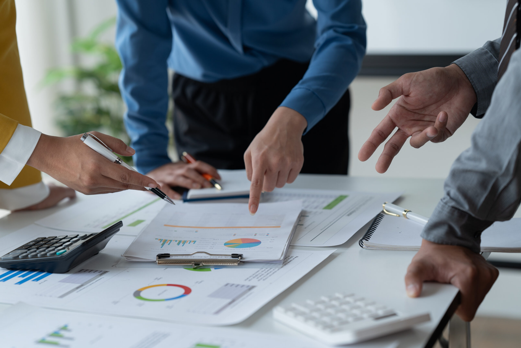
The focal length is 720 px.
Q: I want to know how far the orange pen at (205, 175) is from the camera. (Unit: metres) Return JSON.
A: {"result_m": 1.185}
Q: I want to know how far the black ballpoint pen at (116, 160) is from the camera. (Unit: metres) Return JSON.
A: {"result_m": 0.907}
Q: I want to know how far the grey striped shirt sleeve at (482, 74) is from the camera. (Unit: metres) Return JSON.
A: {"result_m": 0.961}
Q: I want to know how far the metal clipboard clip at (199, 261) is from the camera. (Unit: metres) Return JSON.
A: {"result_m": 0.844}
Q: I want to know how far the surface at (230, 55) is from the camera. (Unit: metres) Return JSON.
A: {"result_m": 1.296}
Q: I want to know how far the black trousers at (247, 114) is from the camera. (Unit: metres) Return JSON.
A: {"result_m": 1.342}
